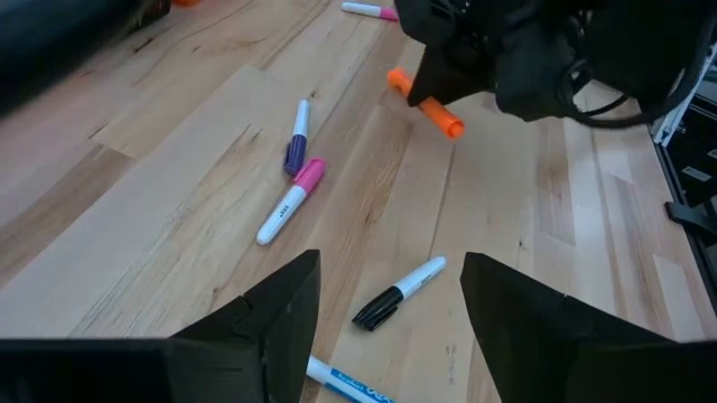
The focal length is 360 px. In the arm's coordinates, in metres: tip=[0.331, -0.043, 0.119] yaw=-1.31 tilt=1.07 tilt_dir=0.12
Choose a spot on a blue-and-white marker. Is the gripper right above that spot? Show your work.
Blue-and-white marker: at (327, 375)
Spot straight below the gripper: (325, 377)
Gap right in the image ≈ 0.001 m
Gap up in the image ≈ 0.001 m
Image right, in the arm's axes = (cos(yaw), sin(yaw)) = (cos(-1.31), sin(-1.31)) = (0.258, -0.966)
Image up, in the arm's axes = (-sin(yaw), cos(yaw)) = (0.966, 0.258)
Move = gap right × image right + gap up × image up = 0.001 × (0.258, -0.966) + 0.001 × (0.966, 0.258) = (0.001, -0.001) m
Goal = tip + move = (0.331, -0.043) + (0.001, -0.001) = (0.332, -0.044) m
Distance to move = √(0.001² + (-0.001)²) = 0.001 m
Lined up (within 0.02 m)? 0.001 < 0.02, so yes
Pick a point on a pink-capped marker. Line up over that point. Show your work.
Pink-capped marker: at (309, 175)
Spot straight below the gripper: (325, 377)
Gap right in the image ≈ -0.023 m
Gap up in the image ≈ 0.139 m
Image right, in the arm's axes = (cos(yaw), sin(yaw)) = (cos(-1.31), sin(-1.31)) = (0.258, -0.966)
Image up, in the arm's axes = (-sin(yaw), cos(yaw)) = (0.966, 0.258)
Move = gap right × image right + gap up × image up = -0.023 × (0.258, -0.966) + 0.139 × (0.966, 0.258) = (0.128, 0.058) m
Goal = tip + move = (0.331, -0.043) + (0.128, 0.058) = (0.459, 0.015) m
Distance to move = √(0.128² + 0.058²) = 0.141 m
Already lined up (within 0.02 m)? 0.141 ≥ 0.02, so no
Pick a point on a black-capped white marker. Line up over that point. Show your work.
Black-capped white marker: at (382, 307)
Spot straight below the gripper: (325, 377)
Gap right in the image ≈ 0.033 m
Gap up in the image ≈ 0.044 m
Image right, in the arm's axes = (cos(yaw), sin(yaw)) = (cos(-1.31), sin(-1.31)) = (0.258, -0.966)
Image up, in the arm's axes = (-sin(yaw), cos(yaw)) = (0.966, 0.258)
Move = gap right × image right + gap up × image up = 0.033 × (0.258, -0.966) + 0.044 × (0.966, 0.258) = (0.051, -0.021) m
Goal = tip + move = (0.331, -0.043) + (0.051, -0.021) = (0.382, -0.064) m
Distance to move = √(0.051² + (-0.021)²) = 0.055 m
Already lined up (within 0.02 m)? 0.055 ≥ 0.02, so no
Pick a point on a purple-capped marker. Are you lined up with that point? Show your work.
Purple-capped marker: at (297, 144)
Spot straight below the gripper: (325, 377)
Gap right in the image ≈ -0.036 m
Gap up in the image ≈ 0.168 m
Image right, in the arm's axes = (cos(yaw), sin(yaw)) = (cos(-1.31), sin(-1.31)) = (0.258, -0.966)
Image up, in the arm's axes = (-sin(yaw), cos(yaw)) = (0.966, 0.258)
Move = gap right × image right + gap up × image up = -0.036 × (0.258, -0.966) + 0.168 × (0.966, 0.258) = (0.153, 0.078) m
Goal = tip + move = (0.331, -0.043) + (0.153, 0.078) = (0.484, 0.035) m
Distance to move = √(0.153² + 0.078²) = 0.172 m
Lined up (within 0.02 m)? 0.172 ≥ 0.02, so no
